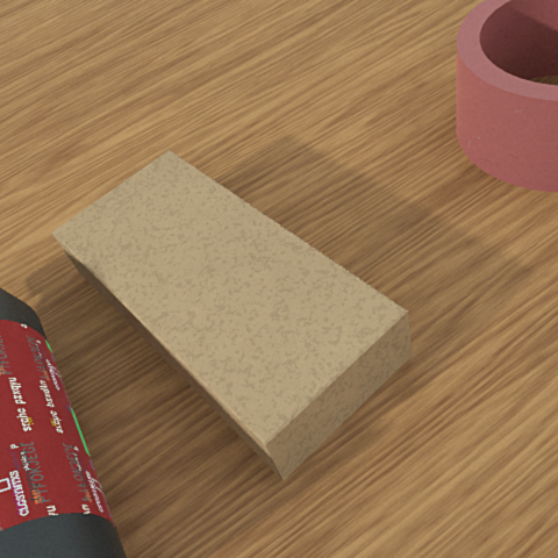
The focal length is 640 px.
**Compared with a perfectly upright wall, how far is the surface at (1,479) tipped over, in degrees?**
67°

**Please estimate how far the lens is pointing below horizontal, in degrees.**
49°

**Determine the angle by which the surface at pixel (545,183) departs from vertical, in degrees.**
0°

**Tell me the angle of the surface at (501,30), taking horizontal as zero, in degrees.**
90°

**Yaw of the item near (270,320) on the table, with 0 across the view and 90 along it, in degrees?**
48°

